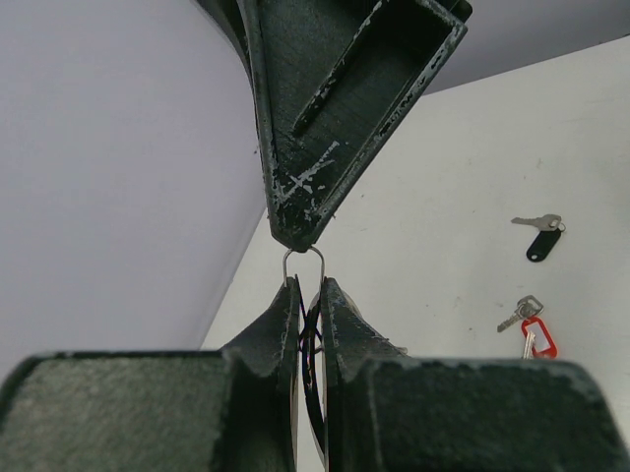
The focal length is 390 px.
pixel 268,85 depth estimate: 4.8in.
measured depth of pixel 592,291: 15.0in.
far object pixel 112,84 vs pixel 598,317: Pixel 112,84.
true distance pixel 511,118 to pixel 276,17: 21.3in.
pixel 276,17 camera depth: 4.7in.
